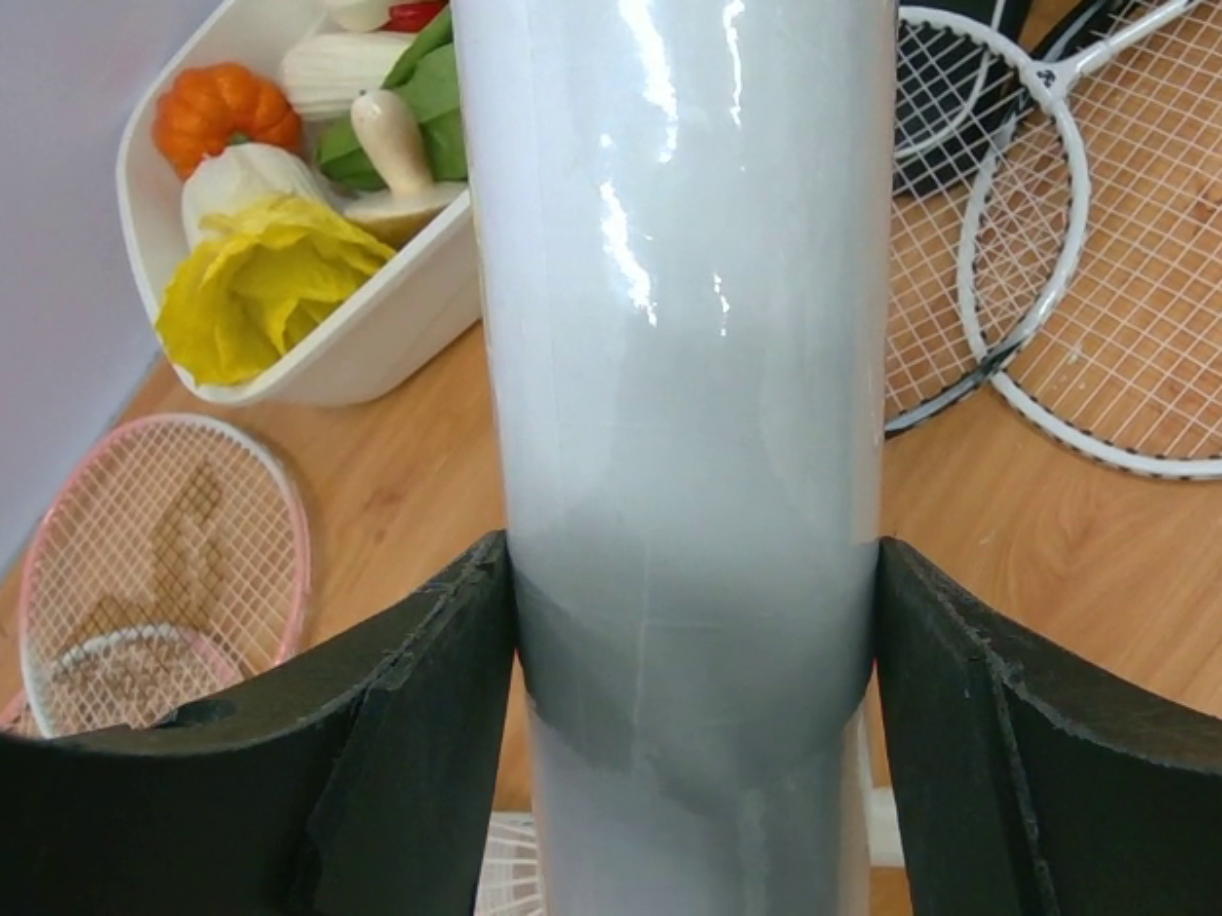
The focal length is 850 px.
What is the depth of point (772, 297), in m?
0.098
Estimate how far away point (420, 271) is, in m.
0.384
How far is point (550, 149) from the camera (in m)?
0.096
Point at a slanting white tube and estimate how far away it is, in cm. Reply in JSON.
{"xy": [677, 106], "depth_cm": 9.0}
